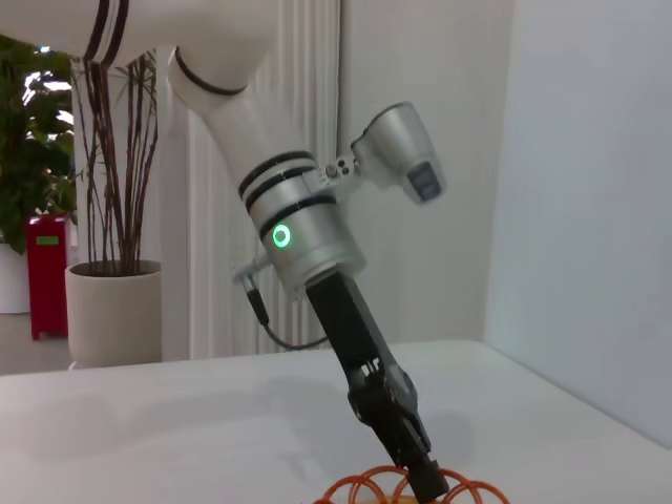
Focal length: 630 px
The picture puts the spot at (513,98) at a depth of 76.8 centimetres.
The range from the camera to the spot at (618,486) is 49.2 centimetres.
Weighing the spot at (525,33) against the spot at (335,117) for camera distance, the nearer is the spot at (525,33).
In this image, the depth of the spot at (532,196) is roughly 73.3 centimetres.
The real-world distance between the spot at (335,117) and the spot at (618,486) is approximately 134.0 centimetres.
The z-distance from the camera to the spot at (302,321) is 172.3 centimetres.
